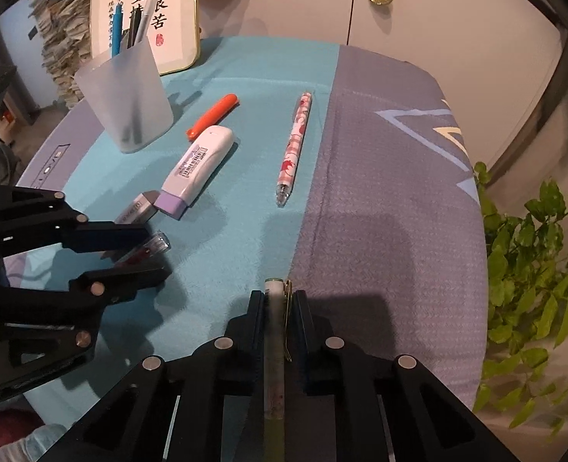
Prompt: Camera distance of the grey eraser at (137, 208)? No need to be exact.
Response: It's roughly 14 cm from the lens.

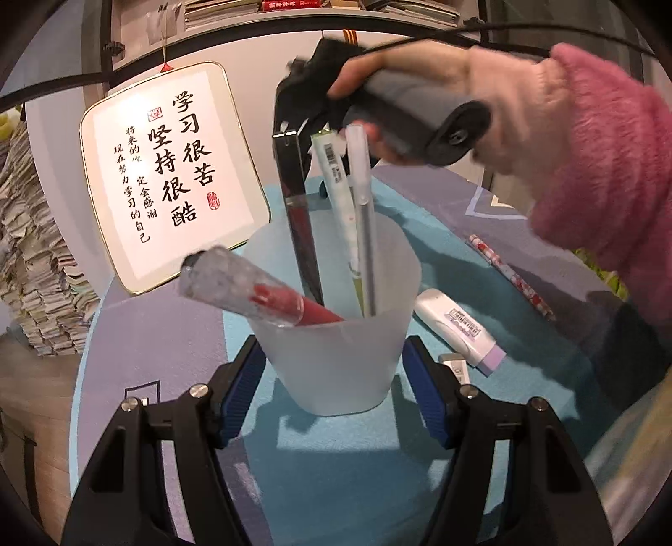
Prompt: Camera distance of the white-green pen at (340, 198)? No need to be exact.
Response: It's roughly 11 cm from the lens.

